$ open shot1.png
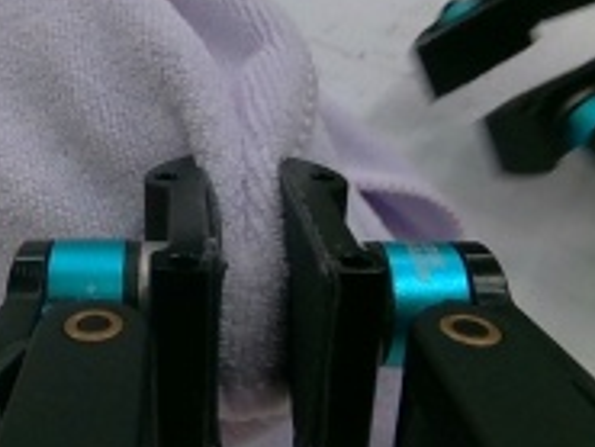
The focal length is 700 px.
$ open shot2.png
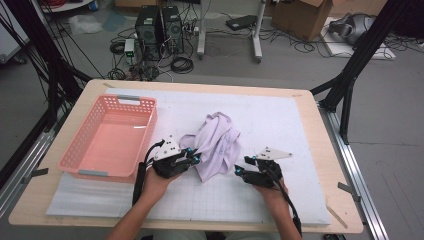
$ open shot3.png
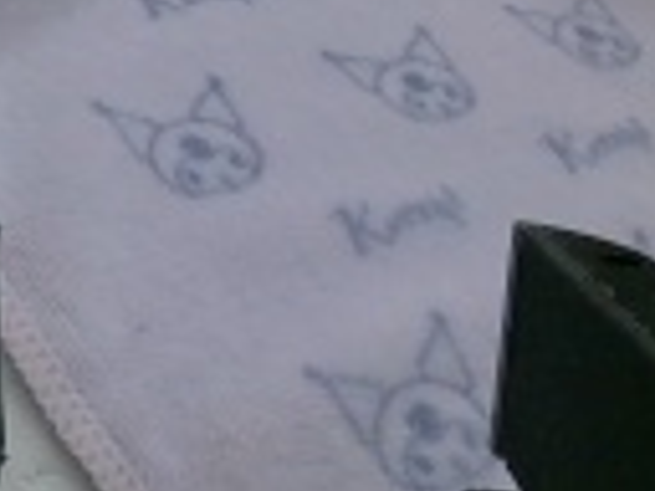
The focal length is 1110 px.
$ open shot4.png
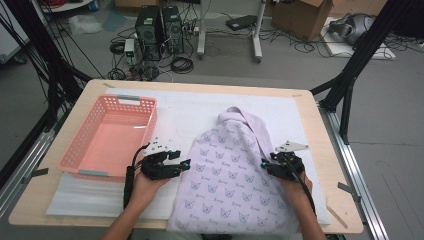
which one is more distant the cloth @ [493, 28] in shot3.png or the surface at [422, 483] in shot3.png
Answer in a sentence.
I think the cloth @ [493, 28] in shot3.png.
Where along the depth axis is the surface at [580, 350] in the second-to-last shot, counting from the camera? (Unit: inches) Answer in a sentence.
I'd estimate 3.7 inches.
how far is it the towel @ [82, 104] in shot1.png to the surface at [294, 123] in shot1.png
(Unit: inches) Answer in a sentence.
It's about 1.5 inches.
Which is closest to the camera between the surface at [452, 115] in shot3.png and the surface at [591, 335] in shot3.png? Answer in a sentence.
The surface at [591, 335] in shot3.png is nearer the lens.
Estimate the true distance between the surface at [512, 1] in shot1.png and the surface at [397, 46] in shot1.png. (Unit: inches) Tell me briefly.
Roughly 3.4 inches in a straight line.
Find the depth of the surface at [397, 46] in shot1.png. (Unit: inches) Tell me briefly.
Roughly 12.3 inches from the viewpoint.
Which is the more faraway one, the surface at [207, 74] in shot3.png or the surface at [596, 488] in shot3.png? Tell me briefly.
Farther: the surface at [207, 74] in shot3.png
